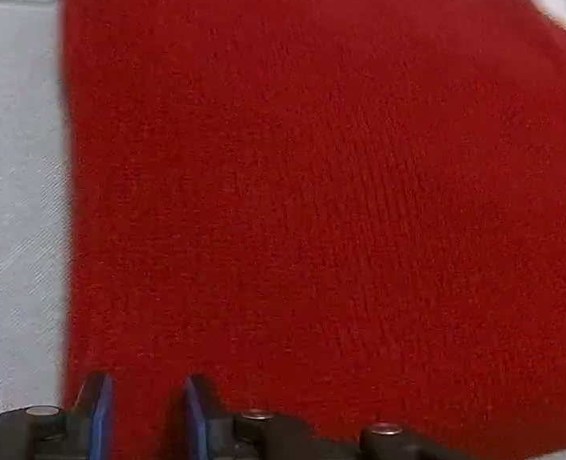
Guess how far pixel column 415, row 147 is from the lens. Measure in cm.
25.3 cm.
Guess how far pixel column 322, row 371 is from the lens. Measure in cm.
18.9 cm.
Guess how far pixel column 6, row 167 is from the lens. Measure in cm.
21.8 cm.
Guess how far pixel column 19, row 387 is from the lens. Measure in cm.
18.8 cm.
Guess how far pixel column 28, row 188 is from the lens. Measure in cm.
21.9 cm.
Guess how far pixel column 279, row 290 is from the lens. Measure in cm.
19.4 cm.
